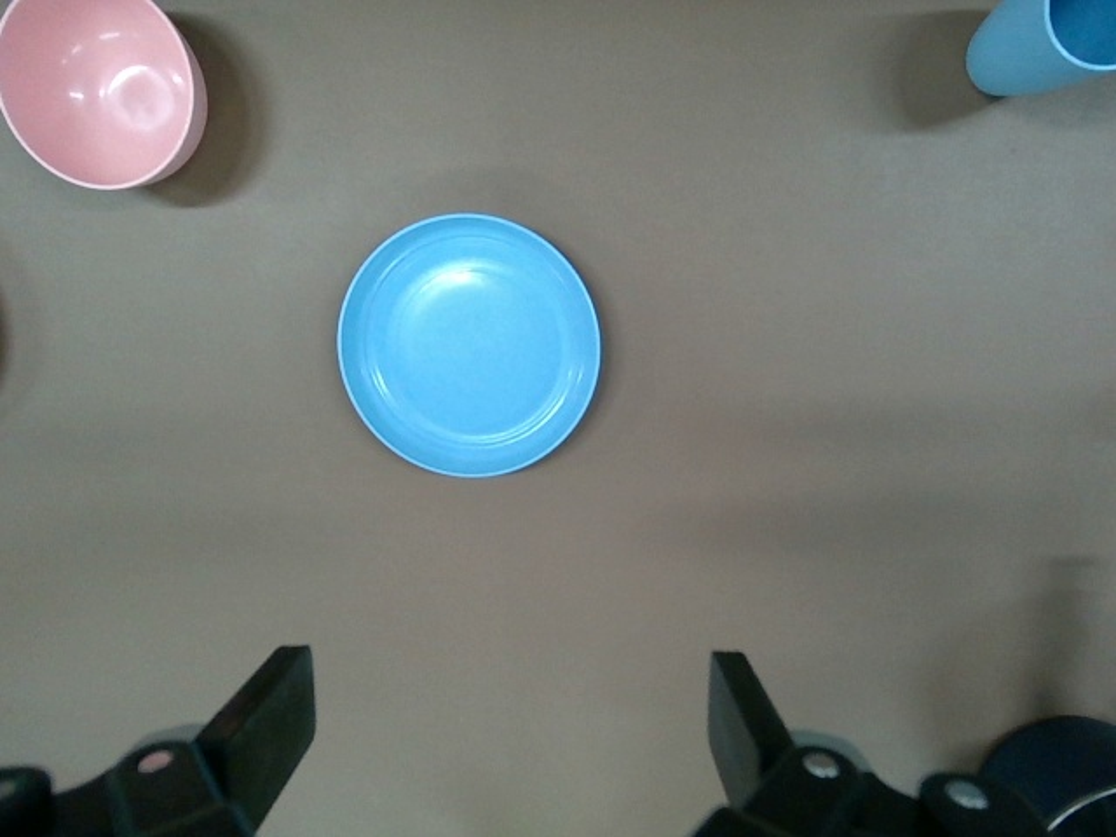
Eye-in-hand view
### Estimate the camera's range to the blue plate. Give it in cm. Leave out the unit.
52.4

### Determine the physical width of the blue plate. Give it in cm. Leave out the unit.
20.0

